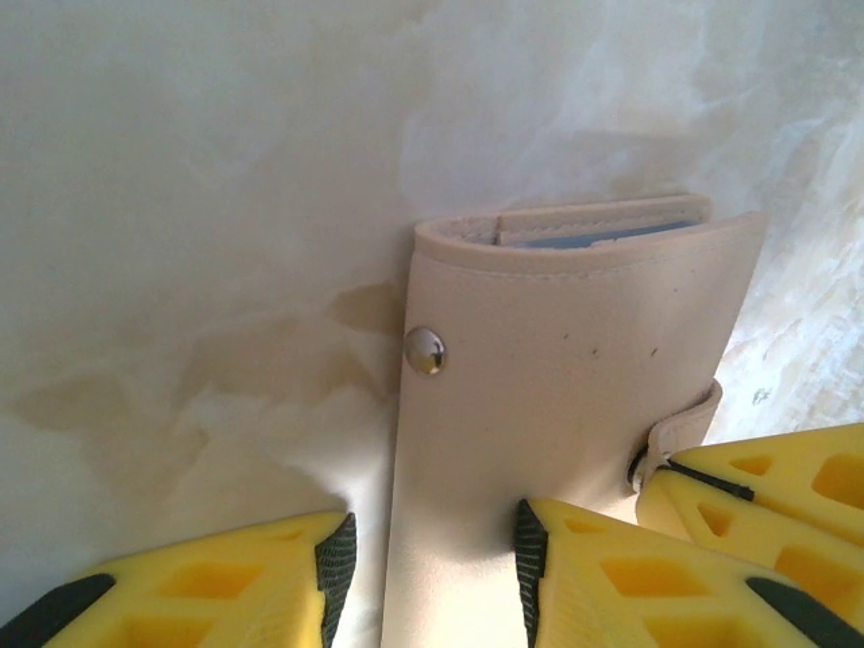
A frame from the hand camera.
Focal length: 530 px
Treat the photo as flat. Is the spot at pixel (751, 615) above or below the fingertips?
below

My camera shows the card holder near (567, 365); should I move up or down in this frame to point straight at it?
up

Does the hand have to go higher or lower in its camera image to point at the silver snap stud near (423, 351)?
up

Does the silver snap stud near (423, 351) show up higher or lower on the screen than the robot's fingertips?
higher

